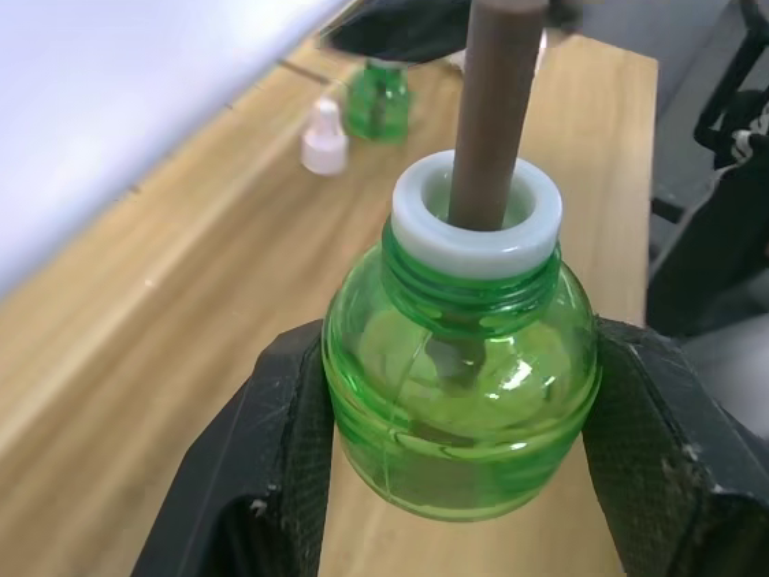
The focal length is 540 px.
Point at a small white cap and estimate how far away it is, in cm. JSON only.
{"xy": [324, 145], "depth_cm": 31.8}
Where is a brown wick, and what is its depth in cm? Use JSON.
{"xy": [498, 99], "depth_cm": 5.9}
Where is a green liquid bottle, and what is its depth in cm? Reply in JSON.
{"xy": [460, 384], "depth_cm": 7.2}
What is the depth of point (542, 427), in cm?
7.5
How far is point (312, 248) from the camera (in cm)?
29.2
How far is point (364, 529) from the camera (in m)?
0.206
